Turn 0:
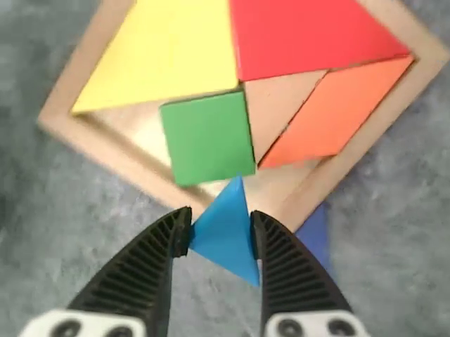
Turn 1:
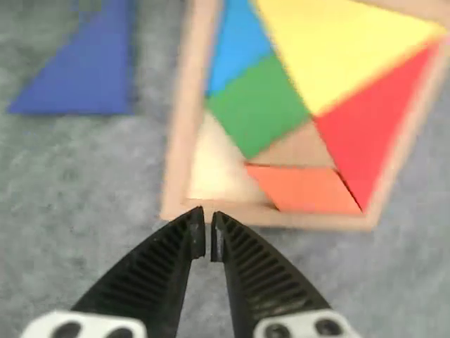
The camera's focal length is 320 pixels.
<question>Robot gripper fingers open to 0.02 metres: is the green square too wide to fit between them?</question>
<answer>Yes.</answer>
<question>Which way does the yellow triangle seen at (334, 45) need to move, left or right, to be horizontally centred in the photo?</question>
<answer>Left.</answer>
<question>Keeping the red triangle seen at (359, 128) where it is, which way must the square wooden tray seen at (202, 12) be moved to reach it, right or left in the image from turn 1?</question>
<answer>Right.</answer>
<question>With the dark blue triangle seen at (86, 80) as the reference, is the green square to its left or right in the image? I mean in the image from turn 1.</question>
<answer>Right.</answer>
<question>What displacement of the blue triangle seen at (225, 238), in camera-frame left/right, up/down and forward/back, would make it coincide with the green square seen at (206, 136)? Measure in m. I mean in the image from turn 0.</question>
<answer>Left by 0.008 metres, up by 0.039 metres and forward by 0.022 metres.</answer>
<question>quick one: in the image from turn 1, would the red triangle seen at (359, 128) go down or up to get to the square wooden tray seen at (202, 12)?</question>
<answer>Up.</answer>
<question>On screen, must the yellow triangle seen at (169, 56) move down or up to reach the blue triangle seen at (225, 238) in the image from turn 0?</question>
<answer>Down.</answer>
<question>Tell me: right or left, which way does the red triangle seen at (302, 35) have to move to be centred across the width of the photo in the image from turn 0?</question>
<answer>Left.</answer>
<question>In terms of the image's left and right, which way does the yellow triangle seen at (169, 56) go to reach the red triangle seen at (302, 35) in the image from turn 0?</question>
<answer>Right.</answer>
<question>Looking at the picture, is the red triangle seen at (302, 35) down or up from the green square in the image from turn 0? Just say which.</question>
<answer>Up.</answer>
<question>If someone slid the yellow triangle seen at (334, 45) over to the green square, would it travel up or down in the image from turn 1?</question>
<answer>Down.</answer>
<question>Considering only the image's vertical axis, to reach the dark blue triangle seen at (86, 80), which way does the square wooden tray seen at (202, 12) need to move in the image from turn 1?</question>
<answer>Down.</answer>
